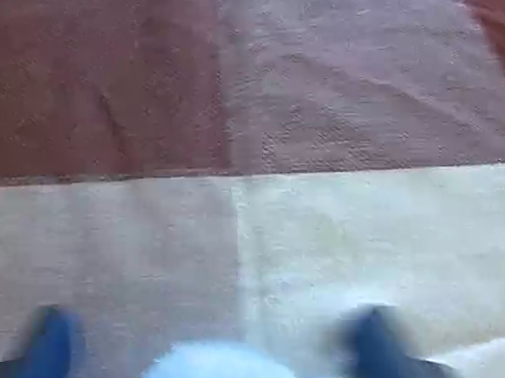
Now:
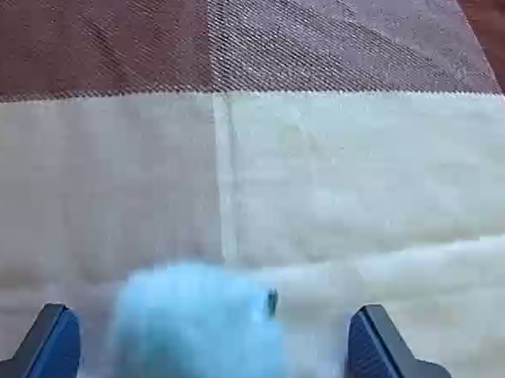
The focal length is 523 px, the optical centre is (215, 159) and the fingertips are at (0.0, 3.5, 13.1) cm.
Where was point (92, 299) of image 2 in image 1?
out of view
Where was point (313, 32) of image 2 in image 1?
[340, 98]
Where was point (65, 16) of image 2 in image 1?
[66, 80]
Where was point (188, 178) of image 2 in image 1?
[208, 282]
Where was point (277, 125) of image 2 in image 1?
[305, 216]
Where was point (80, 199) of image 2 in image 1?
[89, 304]
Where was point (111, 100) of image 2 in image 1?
[121, 185]
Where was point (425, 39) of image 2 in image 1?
[461, 100]
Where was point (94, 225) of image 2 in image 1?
[105, 335]
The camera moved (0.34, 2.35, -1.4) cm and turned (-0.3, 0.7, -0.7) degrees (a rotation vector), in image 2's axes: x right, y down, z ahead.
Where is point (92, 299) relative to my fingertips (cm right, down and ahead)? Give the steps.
Same point in image 1: out of view, so can't triangulate
Depth ≈ 11.9 cm
Right of the camera ≈ -2.9 cm
Down from the camera ≈ 3.4 cm
Offset = (right, down, depth) - fingertips = (-2.9, 3.4, 11.9) - (0.0, 3.5, 13.1) = (-2.9, -0.1, -1.2) cm
Would the fingertips close on that exact spot? maybe
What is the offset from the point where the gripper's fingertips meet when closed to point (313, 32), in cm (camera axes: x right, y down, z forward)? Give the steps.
Same point in image 1: (340, 98)
Lens distortion: small
With the camera's turn undone = (340, 98) rotated by (0.3, -0.7, 0.7) degrees = (334, 97)
Disparity in y = 97 - 32 = 65 px
Pixels from centre = 97 - 159 = -62 px
Depth = (focal length * move down - pixels from centre * move ahead) / disparity = (523 * 2.35 - (-62) * (-1.4)) / 65 = (1229.05 - 86.8) / 65 = 1142.25 / 65 = 17.6 cm
Right of the camera ≈ 3.4 cm
Down from the camera ≈ -4.4 cm
Offset = (right, down, depth) - fingertips = (3.4, -4.4, 17.6) - (0.0, 3.5, 13.1) = (3.4, -7.9, 4.5) cm
Would the fingertips close on that exact spot? no
